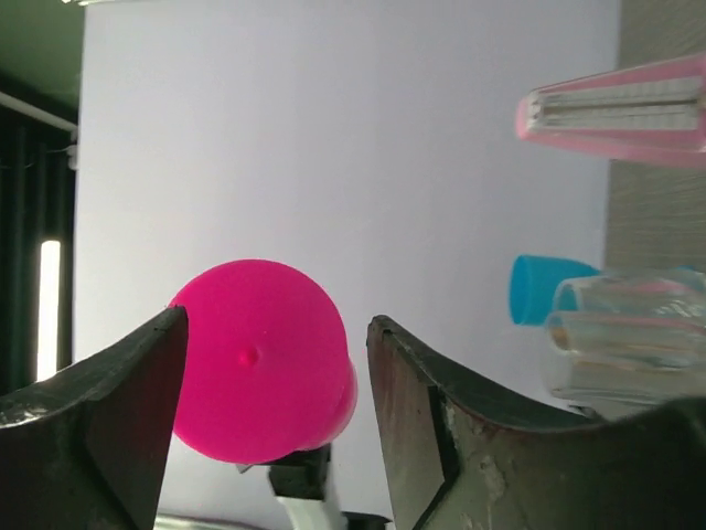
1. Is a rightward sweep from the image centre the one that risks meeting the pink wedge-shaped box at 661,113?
yes
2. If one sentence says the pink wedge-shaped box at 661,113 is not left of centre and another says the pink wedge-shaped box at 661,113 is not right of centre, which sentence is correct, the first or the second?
the first
